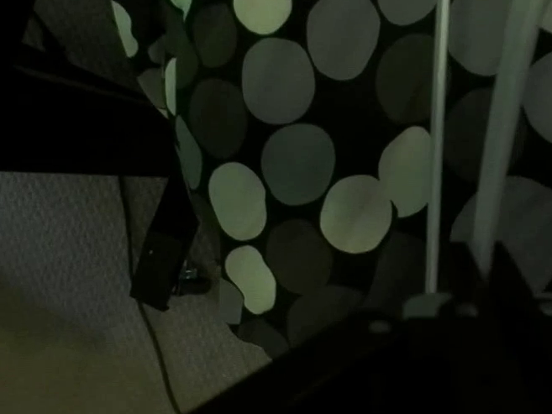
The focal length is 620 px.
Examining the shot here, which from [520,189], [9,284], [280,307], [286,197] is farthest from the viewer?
[9,284]

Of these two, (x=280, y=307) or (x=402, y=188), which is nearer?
(x=402, y=188)

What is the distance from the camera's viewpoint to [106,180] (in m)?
1.302

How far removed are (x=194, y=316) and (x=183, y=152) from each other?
83.4 cm

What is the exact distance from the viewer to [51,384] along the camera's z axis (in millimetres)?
1376

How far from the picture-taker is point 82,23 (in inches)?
49.58

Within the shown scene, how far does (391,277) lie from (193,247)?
34.52 inches

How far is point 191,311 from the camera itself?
1269mm

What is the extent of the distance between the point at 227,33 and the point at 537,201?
22.9 cm

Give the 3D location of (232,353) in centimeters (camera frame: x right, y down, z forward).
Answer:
(-8.5, 29.3, 124.8)

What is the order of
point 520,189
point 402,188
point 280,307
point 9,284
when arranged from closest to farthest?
point 520,189, point 402,188, point 280,307, point 9,284

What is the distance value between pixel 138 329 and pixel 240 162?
949 millimetres

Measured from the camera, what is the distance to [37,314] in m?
1.373

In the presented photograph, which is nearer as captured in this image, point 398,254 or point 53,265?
point 398,254

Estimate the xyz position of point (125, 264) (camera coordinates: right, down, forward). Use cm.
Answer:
(-30.1, 11.9, 130.5)

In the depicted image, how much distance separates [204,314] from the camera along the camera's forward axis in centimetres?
126.2

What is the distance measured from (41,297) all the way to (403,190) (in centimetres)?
114.6

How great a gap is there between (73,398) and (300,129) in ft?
3.735

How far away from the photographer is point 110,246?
131.1 cm

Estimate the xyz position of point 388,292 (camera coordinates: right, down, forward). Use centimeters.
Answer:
(7.4, 5.6, 39.9)

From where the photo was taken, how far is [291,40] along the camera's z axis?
1.343ft

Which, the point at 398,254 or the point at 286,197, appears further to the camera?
the point at 286,197

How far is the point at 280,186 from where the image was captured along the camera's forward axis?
427 mm
